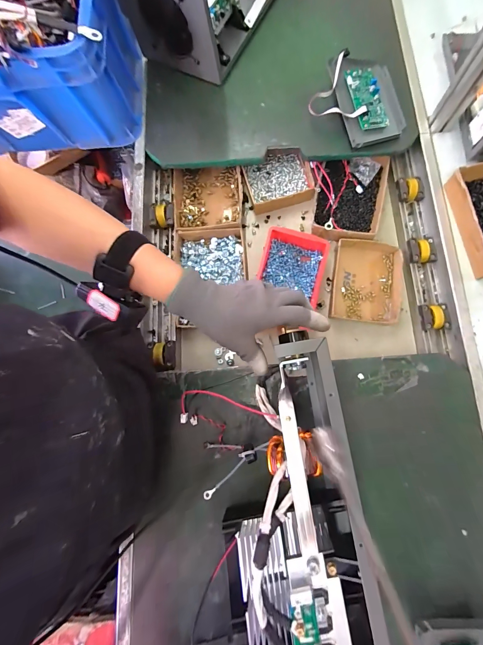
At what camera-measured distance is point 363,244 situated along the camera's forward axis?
0.605 metres

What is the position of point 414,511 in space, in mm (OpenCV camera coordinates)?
(297, 314, 460)

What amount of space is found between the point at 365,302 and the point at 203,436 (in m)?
0.424

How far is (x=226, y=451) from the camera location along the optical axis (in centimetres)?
50.9

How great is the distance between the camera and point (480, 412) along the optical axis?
46.9cm

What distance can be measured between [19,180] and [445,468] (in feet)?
2.279

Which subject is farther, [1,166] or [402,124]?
[402,124]

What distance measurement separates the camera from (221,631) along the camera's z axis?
0.481 m

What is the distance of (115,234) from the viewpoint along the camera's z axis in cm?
29.8

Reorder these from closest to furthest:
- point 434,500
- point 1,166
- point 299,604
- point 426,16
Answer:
point 1,166 → point 299,604 → point 434,500 → point 426,16

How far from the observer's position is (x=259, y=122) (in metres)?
0.608

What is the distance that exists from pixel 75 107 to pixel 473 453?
3.171 ft

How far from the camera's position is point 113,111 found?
57.4 centimetres

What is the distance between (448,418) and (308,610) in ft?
1.239

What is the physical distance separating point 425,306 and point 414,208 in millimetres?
241

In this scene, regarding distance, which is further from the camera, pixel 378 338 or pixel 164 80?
pixel 164 80

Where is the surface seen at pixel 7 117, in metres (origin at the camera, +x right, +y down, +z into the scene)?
(-0.441, -0.402, 0.586)

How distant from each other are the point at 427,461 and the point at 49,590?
52.6cm

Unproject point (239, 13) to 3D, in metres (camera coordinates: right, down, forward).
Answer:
(0.000, -0.737, 0.628)

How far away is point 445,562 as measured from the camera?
44.3cm

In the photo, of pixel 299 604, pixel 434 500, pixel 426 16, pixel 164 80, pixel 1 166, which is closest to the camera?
pixel 1 166

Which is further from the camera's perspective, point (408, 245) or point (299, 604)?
point (408, 245)

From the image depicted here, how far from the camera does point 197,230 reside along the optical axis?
0.626 m
